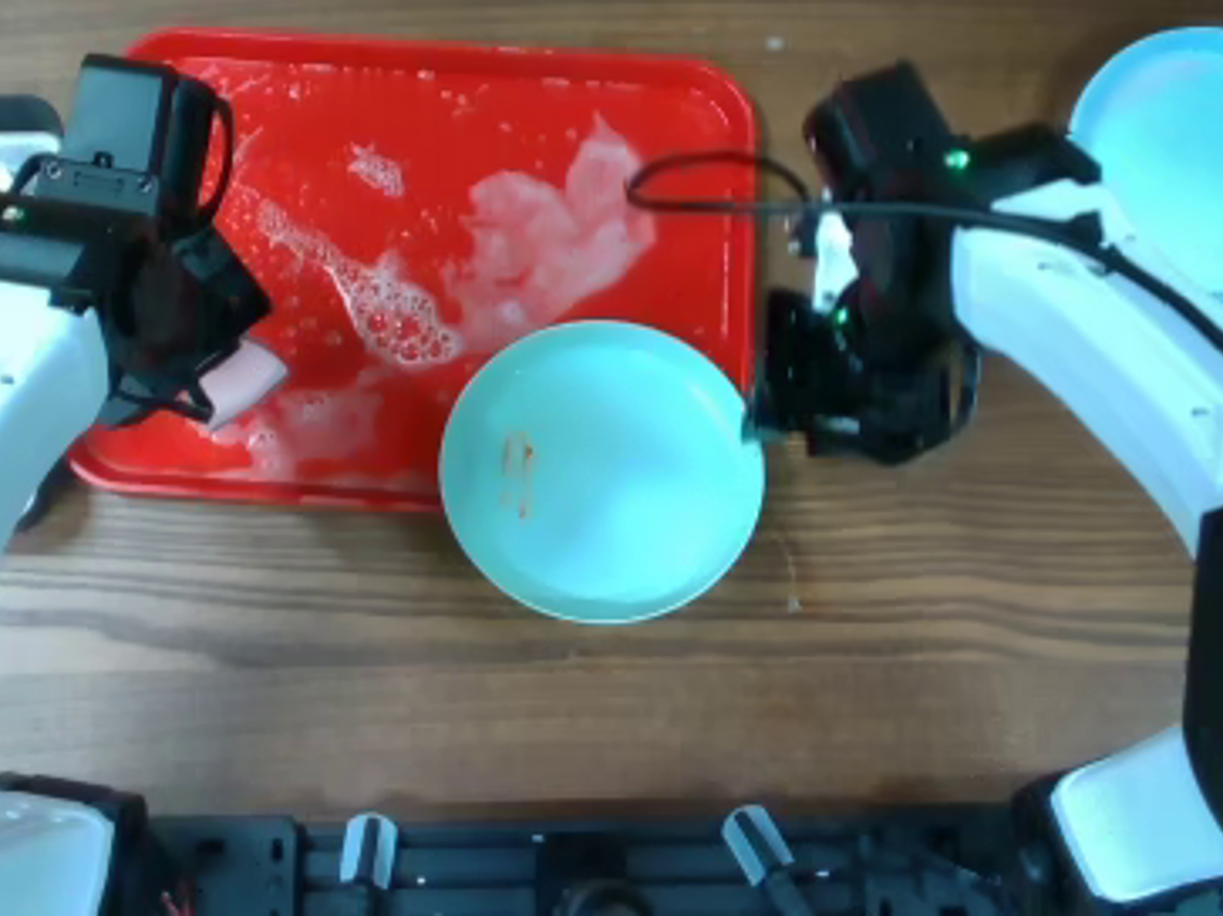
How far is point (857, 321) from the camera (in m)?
0.74
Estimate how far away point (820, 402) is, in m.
0.76
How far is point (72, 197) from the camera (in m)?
0.63
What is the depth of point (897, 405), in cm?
76.9
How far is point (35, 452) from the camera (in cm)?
53.1
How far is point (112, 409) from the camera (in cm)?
74.0
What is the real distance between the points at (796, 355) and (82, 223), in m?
0.37
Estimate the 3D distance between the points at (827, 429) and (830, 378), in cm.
2.9
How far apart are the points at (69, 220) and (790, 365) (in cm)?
36.7
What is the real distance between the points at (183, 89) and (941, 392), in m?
0.41
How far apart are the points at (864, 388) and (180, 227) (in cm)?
34.3
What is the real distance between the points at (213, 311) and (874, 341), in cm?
31.6
